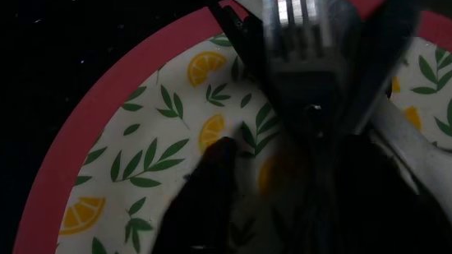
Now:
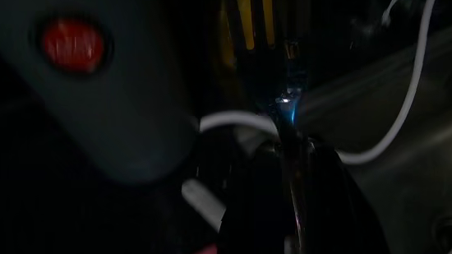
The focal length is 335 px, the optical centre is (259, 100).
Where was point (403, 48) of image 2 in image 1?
out of view
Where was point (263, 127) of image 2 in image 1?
out of view
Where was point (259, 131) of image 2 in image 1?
out of view
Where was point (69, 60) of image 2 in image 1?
out of view
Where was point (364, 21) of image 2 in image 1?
out of view
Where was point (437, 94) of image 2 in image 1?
out of view
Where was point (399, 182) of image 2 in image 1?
[442, 3]
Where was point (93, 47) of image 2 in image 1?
out of view
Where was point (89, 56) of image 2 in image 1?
out of view
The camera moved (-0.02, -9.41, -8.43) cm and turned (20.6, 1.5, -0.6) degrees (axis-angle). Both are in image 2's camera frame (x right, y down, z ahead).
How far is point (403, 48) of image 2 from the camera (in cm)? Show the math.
Same point in image 1: out of view, so can't triangulate
Estimated depth: about 47.5 cm
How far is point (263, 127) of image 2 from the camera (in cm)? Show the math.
Same point in image 1: out of view, so can't triangulate
Estimated depth: about 38.0 cm
